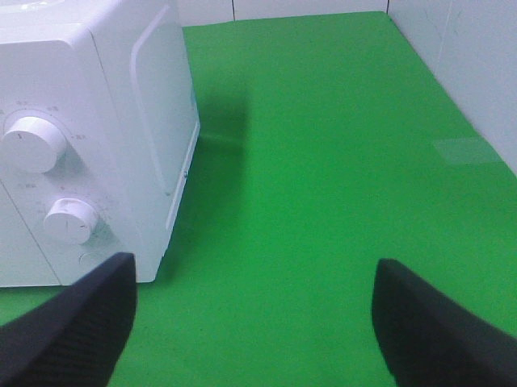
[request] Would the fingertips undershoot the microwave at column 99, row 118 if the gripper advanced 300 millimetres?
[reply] Nope
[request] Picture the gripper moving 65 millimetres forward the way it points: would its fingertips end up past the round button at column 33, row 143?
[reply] Nope
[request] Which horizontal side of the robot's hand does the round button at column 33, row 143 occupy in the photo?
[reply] Left
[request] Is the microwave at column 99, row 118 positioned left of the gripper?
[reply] Yep
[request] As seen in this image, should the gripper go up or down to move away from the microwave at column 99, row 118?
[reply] Down
